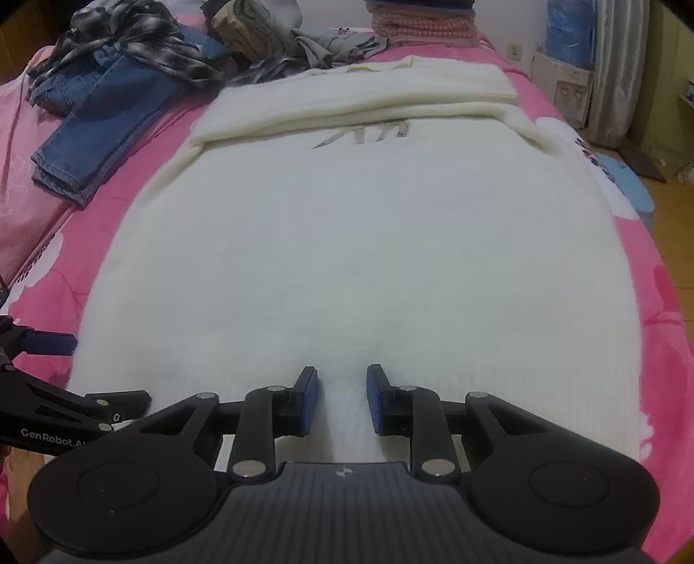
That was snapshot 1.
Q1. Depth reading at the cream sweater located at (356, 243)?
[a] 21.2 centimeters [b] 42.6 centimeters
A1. a

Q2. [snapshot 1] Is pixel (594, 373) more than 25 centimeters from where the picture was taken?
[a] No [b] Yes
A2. a

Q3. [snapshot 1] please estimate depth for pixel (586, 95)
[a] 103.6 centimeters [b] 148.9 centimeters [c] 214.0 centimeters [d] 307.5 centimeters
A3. a

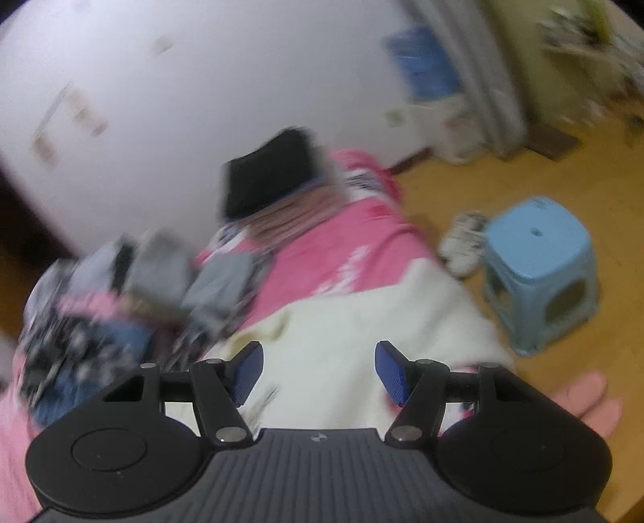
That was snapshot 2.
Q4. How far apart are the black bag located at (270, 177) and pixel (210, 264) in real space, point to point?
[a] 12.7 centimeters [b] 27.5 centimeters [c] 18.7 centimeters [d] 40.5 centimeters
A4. b

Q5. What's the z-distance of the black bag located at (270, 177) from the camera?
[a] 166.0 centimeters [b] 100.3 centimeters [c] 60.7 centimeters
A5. c

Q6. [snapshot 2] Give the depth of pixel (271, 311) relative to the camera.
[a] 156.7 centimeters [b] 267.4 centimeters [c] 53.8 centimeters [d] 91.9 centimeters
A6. c

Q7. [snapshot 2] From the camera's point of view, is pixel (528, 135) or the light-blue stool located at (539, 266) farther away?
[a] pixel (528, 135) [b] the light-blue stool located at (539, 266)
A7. a

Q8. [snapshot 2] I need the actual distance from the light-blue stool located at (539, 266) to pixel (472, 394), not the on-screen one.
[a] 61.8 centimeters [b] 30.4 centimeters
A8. a

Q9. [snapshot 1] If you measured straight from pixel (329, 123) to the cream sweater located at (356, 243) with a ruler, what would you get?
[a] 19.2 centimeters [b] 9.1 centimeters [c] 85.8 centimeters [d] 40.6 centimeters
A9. a

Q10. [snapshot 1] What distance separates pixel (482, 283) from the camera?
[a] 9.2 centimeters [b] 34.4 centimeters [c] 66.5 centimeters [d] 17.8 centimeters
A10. d

